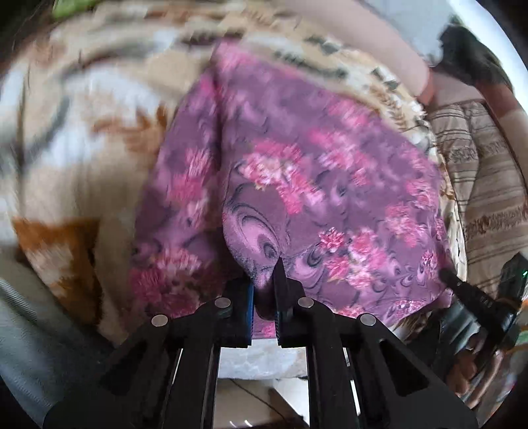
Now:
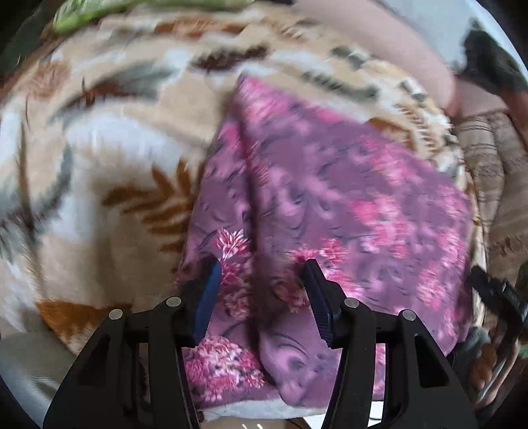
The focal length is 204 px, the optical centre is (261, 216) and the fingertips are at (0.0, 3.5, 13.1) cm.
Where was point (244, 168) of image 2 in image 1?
[214, 109]
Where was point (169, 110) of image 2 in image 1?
[154, 71]
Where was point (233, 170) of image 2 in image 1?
[204, 109]
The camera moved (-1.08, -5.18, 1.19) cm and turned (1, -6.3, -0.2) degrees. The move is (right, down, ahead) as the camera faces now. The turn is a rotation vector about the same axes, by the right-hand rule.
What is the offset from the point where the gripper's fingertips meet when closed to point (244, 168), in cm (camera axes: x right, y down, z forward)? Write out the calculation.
In image 1: (214, 109)
Lens distortion: too large to triangulate
Depth ≈ 14.2 cm
Right of the camera = (x - centre x) × depth / focal length = (244 - 261) × 14.2 / 204 = -1.2 cm
Down from the camera = (y - centre y) × depth / focal length = (168 - 216) × 14.2 / 204 = -3.3 cm
Offset = (right, down, depth) - fingertips = (-1.2, -3.3, 14.2) - (0.0, 3.5, 13.1) = (-1.2, -6.8, 1.1) cm
Would the fingertips close on that exact spot? no
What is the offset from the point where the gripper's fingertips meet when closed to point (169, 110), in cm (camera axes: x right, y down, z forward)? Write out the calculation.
In image 1: (154, 71)
Lens distortion: too large to triangulate
Depth ≈ 15.5 cm
Right of the camera ≈ -8.4 cm
Down from the camera ≈ -9.8 cm
Offset = (right, down, depth) - fingertips = (-8.4, -9.8, 15.5) - (0.0, 3.5, 13.1) = (-8.4, -13.3, 2.4) cm
Would the fingertips close on that exact spot? no
